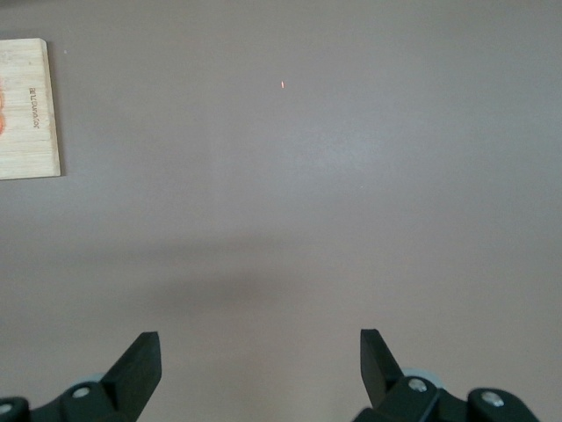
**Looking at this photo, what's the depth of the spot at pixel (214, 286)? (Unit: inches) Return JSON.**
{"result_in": 24.9}

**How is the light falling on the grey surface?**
Softly, with a faint bright sheen.

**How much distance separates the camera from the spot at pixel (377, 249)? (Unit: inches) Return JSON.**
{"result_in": 24.5}

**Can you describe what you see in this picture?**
A mostly bare grey surface with a pale wooden piece at the left edge and my two black gripper fingers at the bottom.

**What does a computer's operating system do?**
It manages the hardware and lets other programs run.

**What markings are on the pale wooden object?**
It has small dark lettering and part of an orange-red mark.

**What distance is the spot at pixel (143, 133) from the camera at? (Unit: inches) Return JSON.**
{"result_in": 24.0}

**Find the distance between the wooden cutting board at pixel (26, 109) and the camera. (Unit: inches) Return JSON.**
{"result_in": 23.3}

